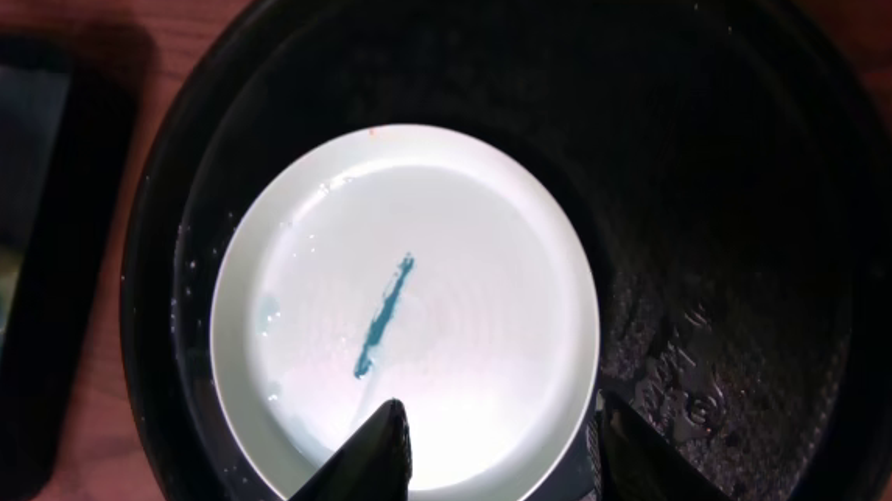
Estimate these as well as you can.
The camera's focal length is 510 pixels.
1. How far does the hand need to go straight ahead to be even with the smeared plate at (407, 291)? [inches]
About 5.4in
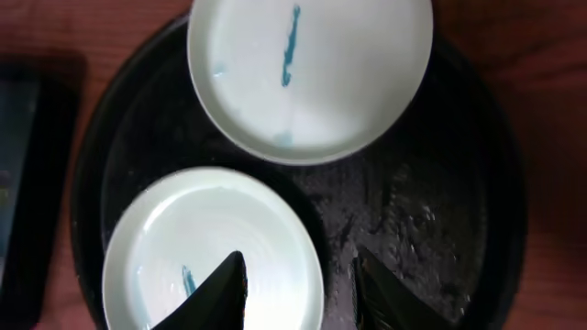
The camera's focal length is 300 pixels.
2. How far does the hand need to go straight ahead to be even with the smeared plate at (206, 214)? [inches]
About 5.4in
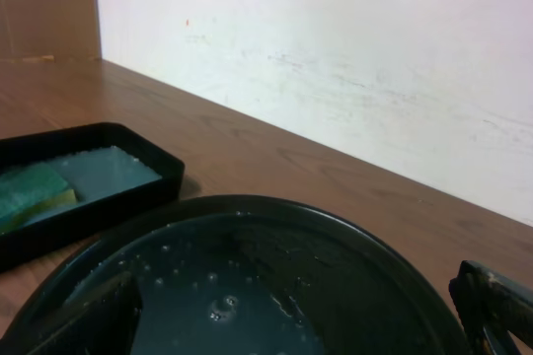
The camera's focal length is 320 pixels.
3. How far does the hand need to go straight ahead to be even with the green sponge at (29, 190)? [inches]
About 8.9in
